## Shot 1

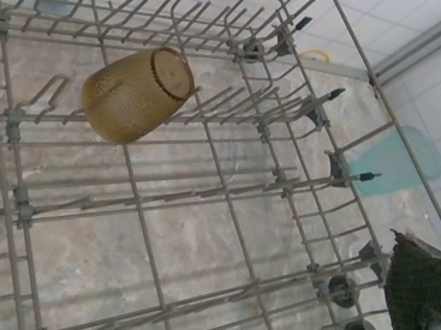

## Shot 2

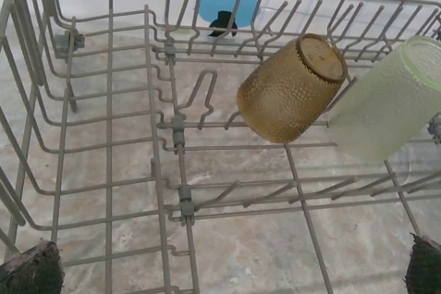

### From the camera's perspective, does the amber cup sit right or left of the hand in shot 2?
right

